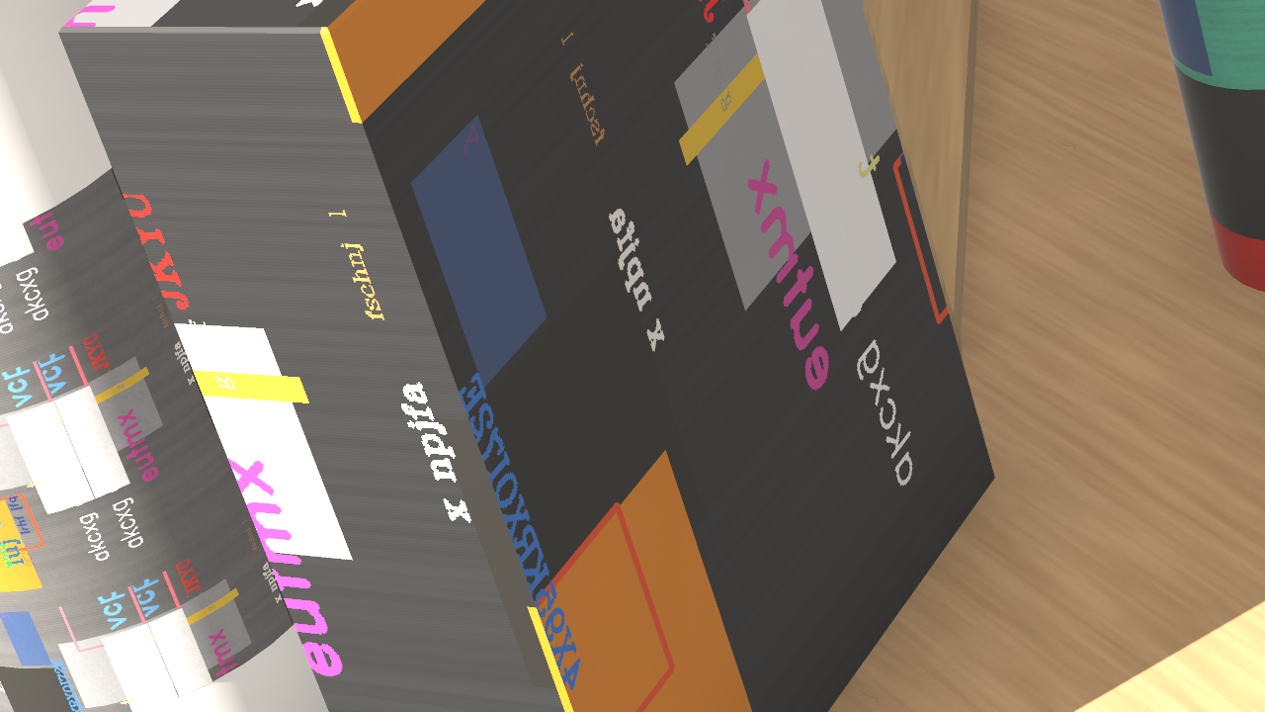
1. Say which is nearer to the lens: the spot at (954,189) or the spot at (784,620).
The spot at (784,620) is nearer the lens.
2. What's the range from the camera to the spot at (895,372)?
Somewhere near 846 millimeters.
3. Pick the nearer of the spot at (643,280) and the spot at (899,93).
It looks like the spot at (643,280) is nearer.
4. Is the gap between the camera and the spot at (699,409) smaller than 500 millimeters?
No
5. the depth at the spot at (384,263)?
I'd estimate 701 millimeters.
